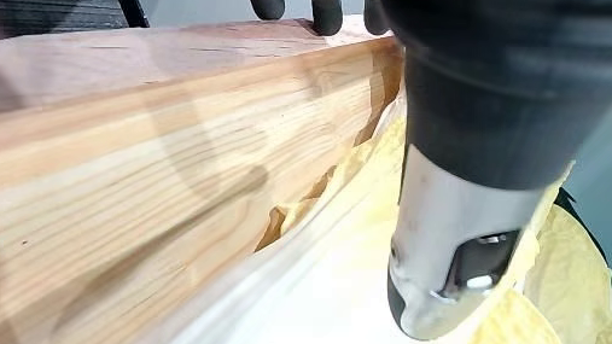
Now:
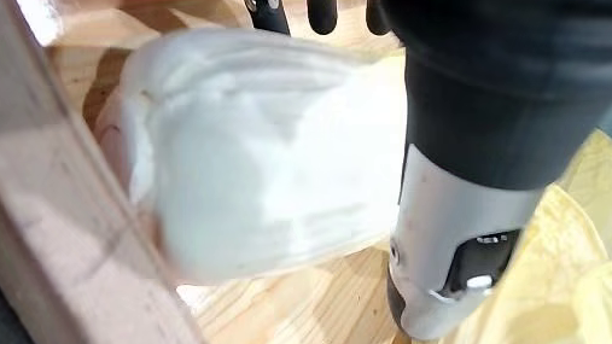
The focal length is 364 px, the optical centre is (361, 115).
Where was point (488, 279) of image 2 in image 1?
on the gripper
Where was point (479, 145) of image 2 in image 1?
on the gripper
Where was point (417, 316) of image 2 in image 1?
on the gripper
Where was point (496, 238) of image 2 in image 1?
on the gripper
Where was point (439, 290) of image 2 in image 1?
on the gripper
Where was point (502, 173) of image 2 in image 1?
on the gripper
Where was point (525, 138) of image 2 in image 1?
on the gripper
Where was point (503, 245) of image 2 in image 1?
on the gripper
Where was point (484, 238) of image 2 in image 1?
on the gripper
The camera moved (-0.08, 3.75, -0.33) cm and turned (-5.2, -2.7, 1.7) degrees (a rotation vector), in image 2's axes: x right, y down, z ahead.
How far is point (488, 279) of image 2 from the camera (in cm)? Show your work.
In image 1: it moves with the camera, so can't triangulate
Estimated depth ≈ 8.8 cm
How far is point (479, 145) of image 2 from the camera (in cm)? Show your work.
In image 1: it moves with the camera, so can't triangulate
Estimated depth ≈ 6.6 cm
